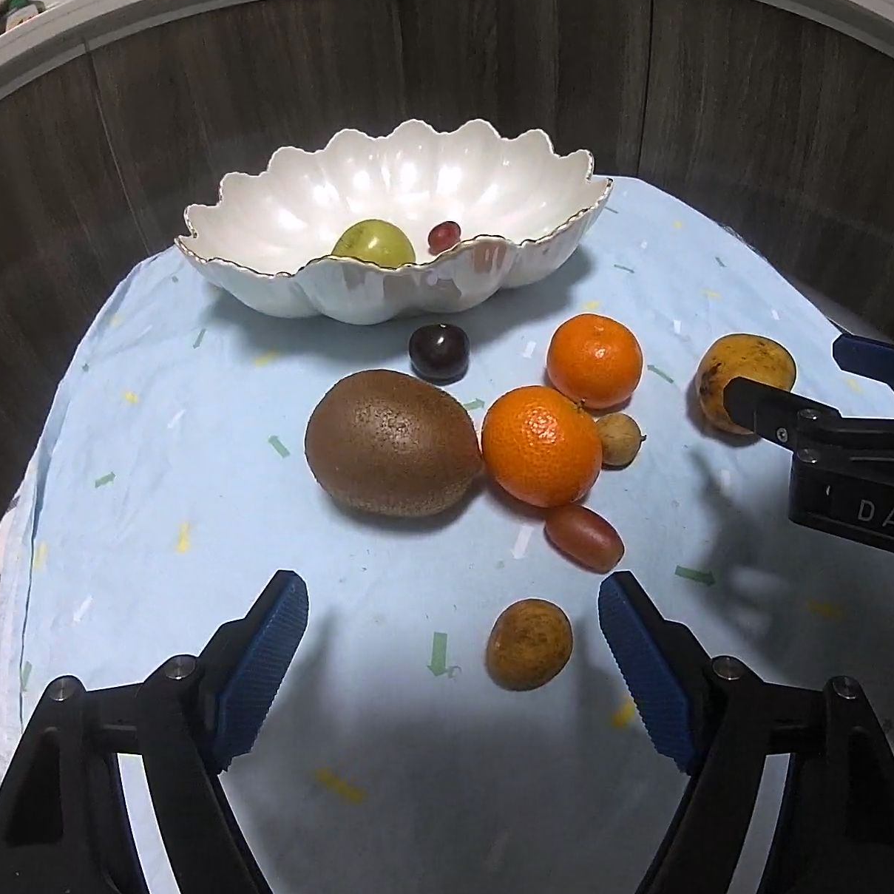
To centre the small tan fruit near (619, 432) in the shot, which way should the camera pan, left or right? Right.
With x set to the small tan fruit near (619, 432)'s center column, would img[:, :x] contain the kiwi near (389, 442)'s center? Yes.
